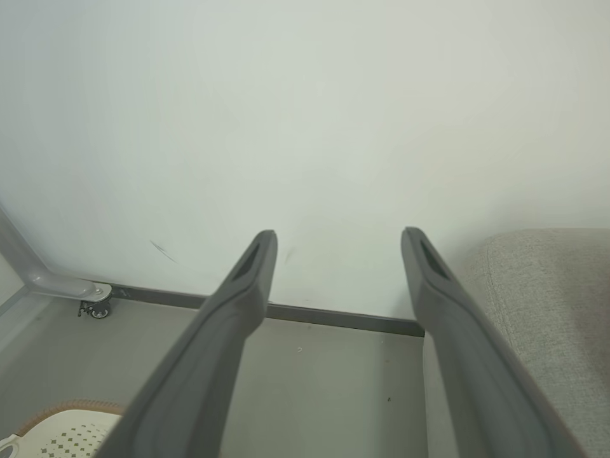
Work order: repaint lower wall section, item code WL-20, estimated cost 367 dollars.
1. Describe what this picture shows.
Two grey gripper fingers reach toward a white wall above a grey floor, with a grey fabric-covered piece of furniture on the right, a caster wheel on a metal frame at the left, and part of a perforated cream item at the lower left.
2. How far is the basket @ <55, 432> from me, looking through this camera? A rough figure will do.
421 mm
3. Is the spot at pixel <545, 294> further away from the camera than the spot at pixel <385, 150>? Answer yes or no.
no
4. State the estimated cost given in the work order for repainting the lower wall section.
The estimated cost is 367 dollars.
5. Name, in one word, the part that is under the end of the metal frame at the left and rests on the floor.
Wheel
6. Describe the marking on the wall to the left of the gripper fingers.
There are thin, dark scuff marks on the wall.
